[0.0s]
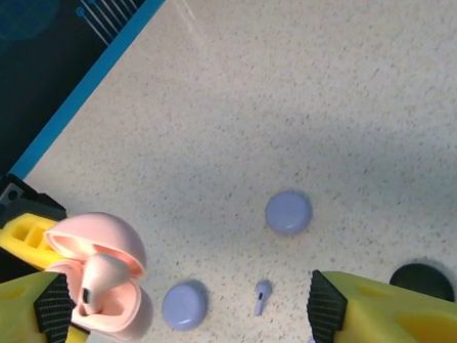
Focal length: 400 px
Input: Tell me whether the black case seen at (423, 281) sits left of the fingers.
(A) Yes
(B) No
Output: B
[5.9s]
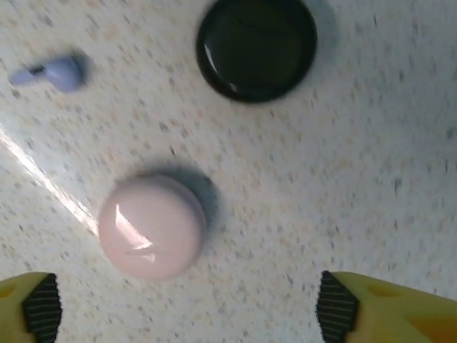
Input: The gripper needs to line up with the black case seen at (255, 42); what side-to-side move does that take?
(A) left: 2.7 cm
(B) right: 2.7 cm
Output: B
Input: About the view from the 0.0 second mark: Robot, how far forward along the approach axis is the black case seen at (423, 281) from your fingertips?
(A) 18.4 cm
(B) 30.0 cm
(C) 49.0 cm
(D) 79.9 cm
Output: A
